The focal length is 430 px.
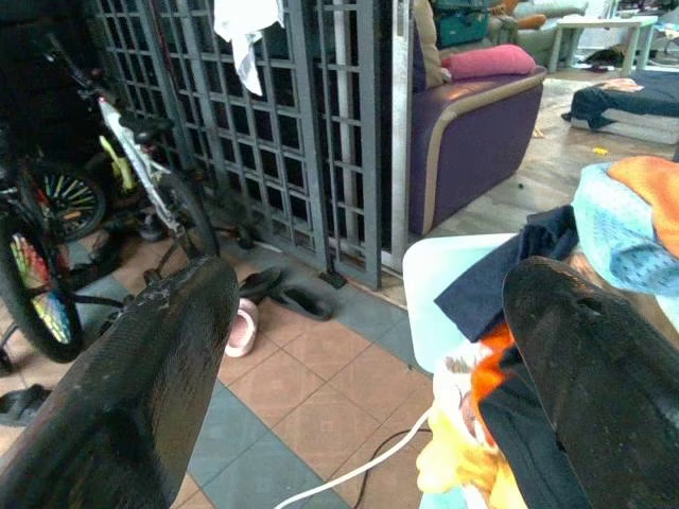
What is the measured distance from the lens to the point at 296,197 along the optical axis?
132.9 cm

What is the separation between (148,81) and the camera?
1527mm

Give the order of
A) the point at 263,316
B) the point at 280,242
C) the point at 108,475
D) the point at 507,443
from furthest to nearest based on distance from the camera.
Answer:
1. the point at 280,242
2. the point at 263,316
3. the point at 507,443
4. the point at 108,475

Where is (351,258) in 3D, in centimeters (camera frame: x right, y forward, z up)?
(3.1, 130.3, -1.2)

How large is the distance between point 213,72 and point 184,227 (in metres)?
0.491

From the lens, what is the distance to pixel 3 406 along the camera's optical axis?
1.002 meters

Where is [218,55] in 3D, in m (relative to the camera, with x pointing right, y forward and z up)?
(-0.358, 1.242, 0.578)

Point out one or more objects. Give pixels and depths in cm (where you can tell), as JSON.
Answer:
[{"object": "bicycle", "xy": [64, 223]}, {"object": "purple sofa", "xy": [477, 126]}, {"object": "metal grille", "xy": [288, 118], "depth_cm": 120.5}]

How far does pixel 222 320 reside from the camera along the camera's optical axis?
91 mm

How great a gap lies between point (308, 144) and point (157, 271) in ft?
2.035

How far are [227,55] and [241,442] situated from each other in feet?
3.369

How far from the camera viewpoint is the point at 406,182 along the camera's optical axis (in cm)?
117.3

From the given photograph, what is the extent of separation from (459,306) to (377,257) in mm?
865

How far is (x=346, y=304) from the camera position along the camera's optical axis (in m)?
1.257

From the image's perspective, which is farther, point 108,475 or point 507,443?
point 507,443

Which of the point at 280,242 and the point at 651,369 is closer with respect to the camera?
the point at 651,369

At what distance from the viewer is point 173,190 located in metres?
1.323

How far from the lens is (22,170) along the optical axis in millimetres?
1122
